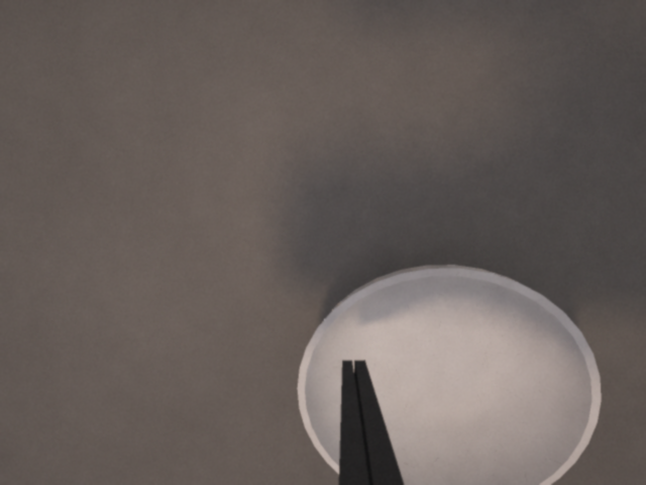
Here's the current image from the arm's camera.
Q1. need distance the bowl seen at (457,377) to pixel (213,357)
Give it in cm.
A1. About 12.4 centimeters apart.

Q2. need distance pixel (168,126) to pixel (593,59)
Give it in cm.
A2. About 17.1 centimeters apart.

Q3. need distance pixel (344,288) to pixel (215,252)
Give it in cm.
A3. About 6.5 centimeters apart.

